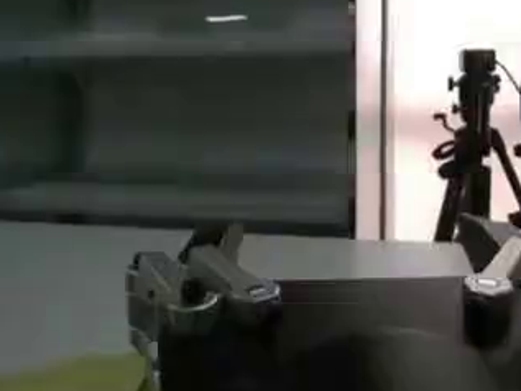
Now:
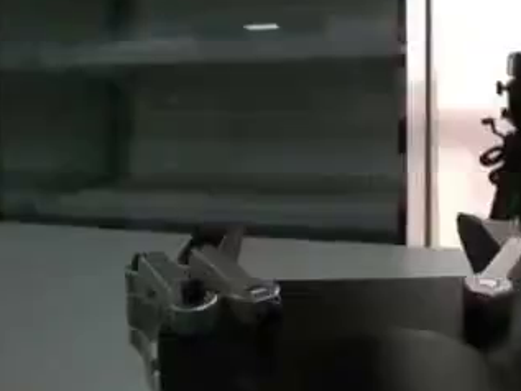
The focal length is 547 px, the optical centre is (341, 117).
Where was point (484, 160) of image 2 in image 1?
[436, 154]
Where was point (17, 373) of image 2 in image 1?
out of view
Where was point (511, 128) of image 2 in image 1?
[462, 124]
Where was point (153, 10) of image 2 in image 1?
[109, 2]
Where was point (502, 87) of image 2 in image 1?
[453, 83]
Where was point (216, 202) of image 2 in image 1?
[170, 196]
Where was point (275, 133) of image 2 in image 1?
[232, 127]
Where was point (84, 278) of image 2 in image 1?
[23, 272]
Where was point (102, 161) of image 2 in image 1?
[56, 155]
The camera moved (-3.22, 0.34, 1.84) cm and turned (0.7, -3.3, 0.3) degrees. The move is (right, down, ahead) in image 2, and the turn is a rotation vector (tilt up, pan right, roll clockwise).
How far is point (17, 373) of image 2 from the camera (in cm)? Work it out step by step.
Match in image 1: out of view, so can't triangulate
Estimated depth ≈ 37.9 cm
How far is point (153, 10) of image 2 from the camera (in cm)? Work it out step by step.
Match in image 1: (109, 2)
Lens distortion: small
Corrected for the turn = (109, 2) rotated by (-0.7, 3.3, -0.3) degrees = (145, 13)
Disparity in x = 145 − 153 = -8 px, too small to triangulate
Estimated depth ≈ 167.4 cm
